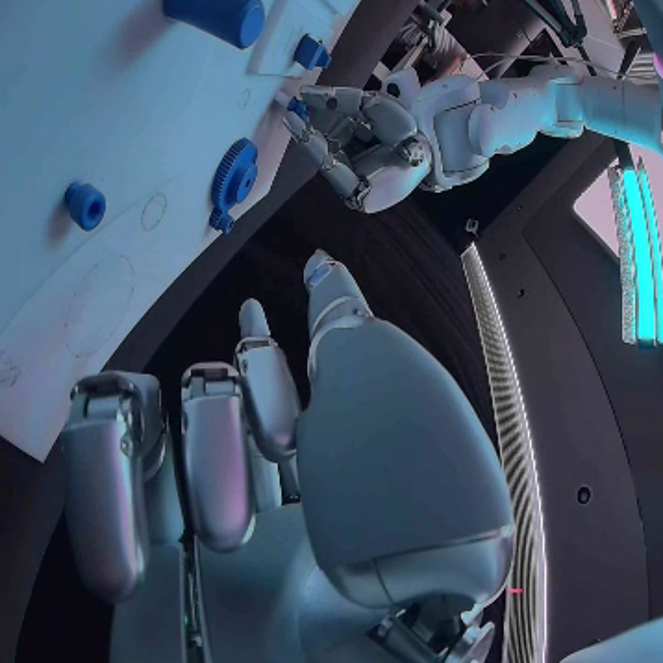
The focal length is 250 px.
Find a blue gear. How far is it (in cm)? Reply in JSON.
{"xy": [236, 175], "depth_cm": 19.6}
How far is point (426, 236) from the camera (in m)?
1.935
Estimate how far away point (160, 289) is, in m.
0.197
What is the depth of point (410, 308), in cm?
125.6
